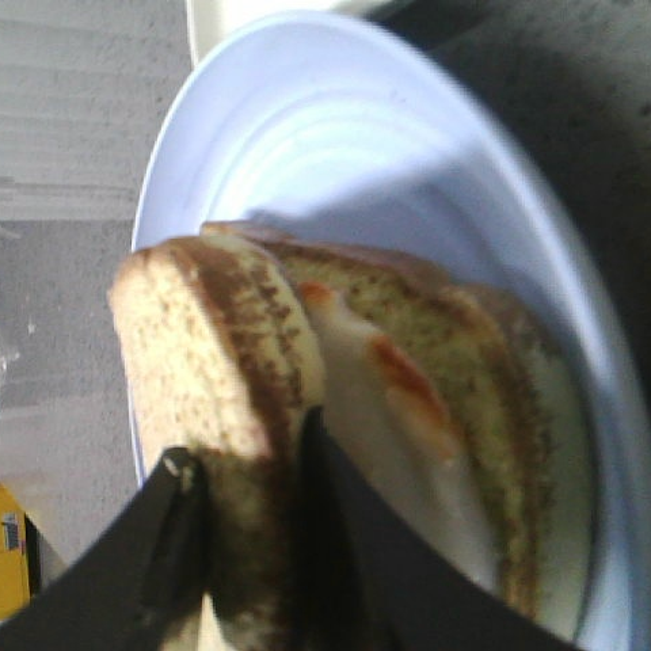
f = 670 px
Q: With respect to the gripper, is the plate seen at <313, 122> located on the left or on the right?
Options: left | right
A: right
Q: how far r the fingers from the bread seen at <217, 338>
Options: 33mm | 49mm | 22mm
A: 33mm
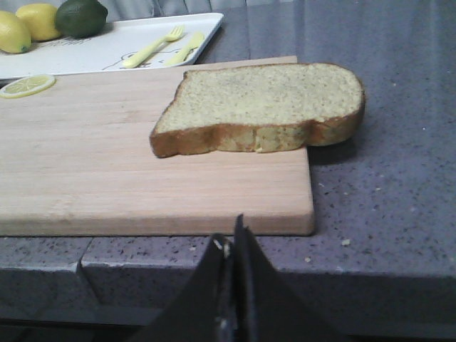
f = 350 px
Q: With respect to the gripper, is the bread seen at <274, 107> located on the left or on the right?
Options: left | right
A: right
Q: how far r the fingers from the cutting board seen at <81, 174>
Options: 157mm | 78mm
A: 157mm
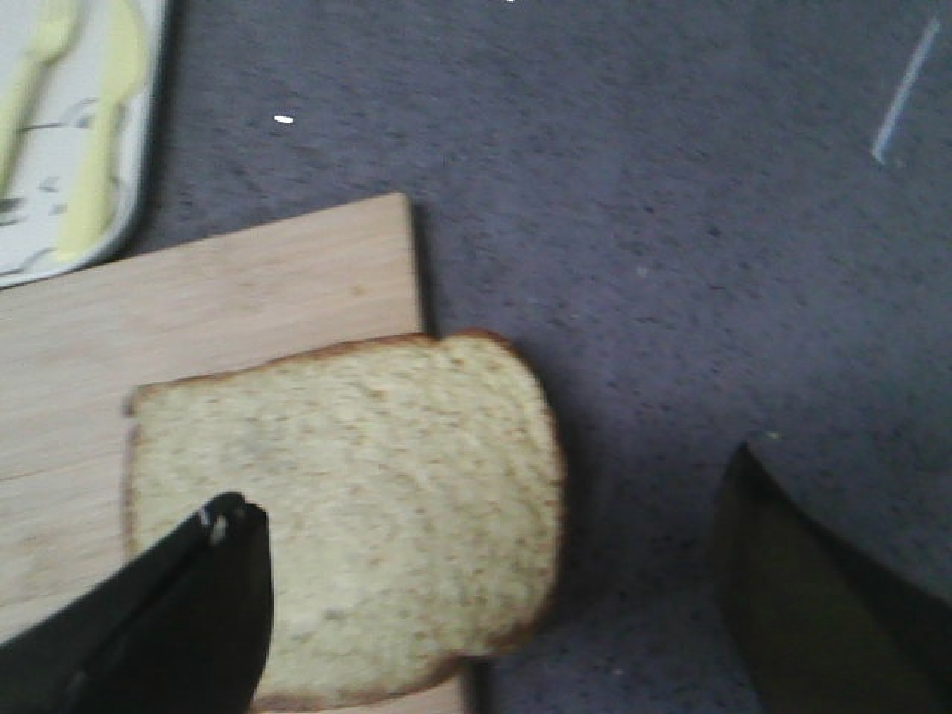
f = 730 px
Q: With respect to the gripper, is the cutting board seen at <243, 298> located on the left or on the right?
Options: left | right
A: left
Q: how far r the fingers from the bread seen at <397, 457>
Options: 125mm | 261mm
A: 125mm
